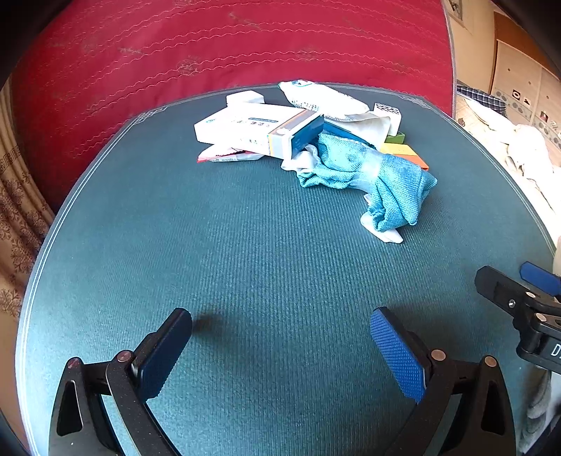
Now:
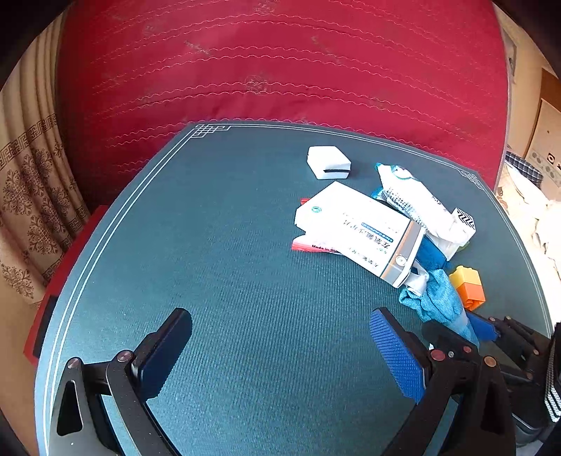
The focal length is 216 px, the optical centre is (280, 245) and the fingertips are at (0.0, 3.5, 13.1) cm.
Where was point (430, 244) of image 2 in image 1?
[339, 131]
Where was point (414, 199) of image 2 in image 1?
[317, 98]
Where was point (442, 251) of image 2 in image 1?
[357, 135]
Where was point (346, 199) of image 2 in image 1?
[241, 109]
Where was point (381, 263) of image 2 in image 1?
[265, 140]
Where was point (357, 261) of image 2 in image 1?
[250, 148]
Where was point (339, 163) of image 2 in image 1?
[252, 99]
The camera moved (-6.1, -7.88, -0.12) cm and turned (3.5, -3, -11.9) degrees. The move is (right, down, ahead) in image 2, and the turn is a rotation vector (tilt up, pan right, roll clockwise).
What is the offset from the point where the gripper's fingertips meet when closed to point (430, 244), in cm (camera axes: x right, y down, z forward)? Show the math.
Match in image 1: (339, 131)
Lens distortion: too large to triangulate
Depth by eye: about 18.2 cm
Right of the camera: about 15.3 cm
Down from the camera: about -0.1 cm
From the fingertips = (right, down, depth) - fingertips = (15.3, -0.1, 18.2) - (0.0, 3.5, 13.1) = (15.3, -3.6, 5.1) cm
Between the fingers? no
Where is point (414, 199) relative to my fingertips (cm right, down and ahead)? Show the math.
Match in image 1: (317, 98)
Lens distortion: too large to triangulate
Depth by eye: about 18.8 cm
Right of the camera: about 13.8 cm
Down from the camera: about -4.8 cm
From the fingertips = (right, down, depth) - fingertips = (13.8, -4.8, 18.8) - (0.0, 3.5, 13.1) = (13.8, -8.3, 5.7) cm
Between the fingers? no
